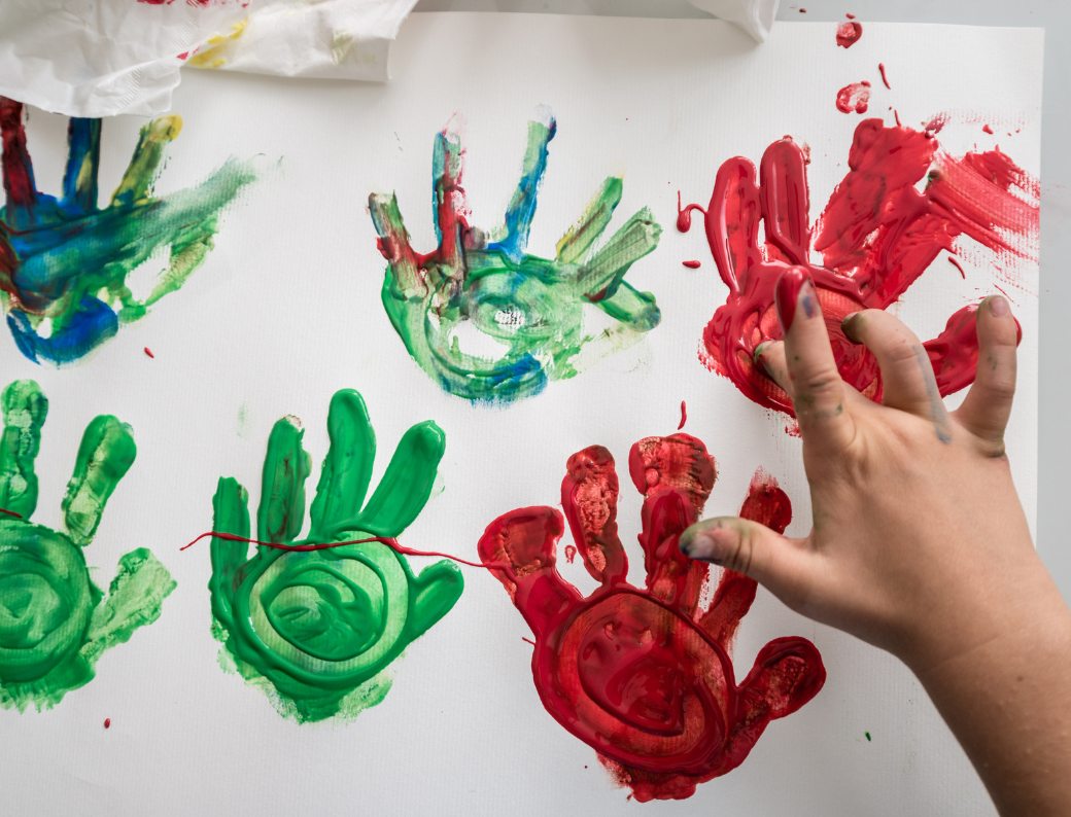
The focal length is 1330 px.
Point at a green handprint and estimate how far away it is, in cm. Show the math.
Position in the image: (327, 588)
Edges: (292, 716), (359, 395)
Apparent size = √((359 - 292)² + (716 - 395)²) = 328 px
True size ≈ 12.5 cm
Distance = focal length · true size / apparent size = 1330 · 12.5 / 328 = 50.7 cm
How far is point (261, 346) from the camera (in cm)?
52.0
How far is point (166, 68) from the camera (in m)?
0.523
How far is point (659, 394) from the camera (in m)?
0.511
